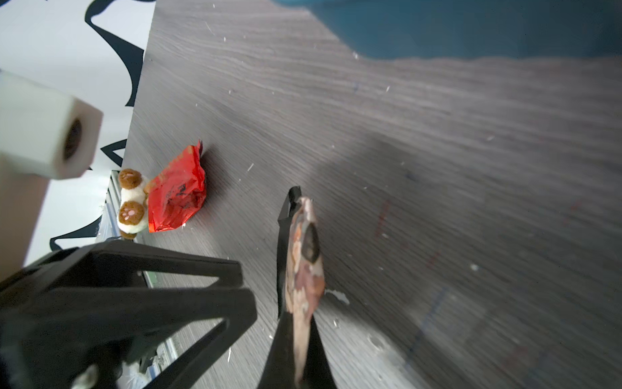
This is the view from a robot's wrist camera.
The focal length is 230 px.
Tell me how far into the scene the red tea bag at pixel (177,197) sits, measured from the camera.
206 millimetres
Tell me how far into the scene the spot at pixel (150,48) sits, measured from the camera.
387 millimetres
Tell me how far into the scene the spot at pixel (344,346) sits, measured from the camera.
120 millimetres
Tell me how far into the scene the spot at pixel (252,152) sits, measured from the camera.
177 millimetres
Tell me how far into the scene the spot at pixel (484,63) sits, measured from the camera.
91 millimetres
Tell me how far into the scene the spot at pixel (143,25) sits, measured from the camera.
427 millimetres
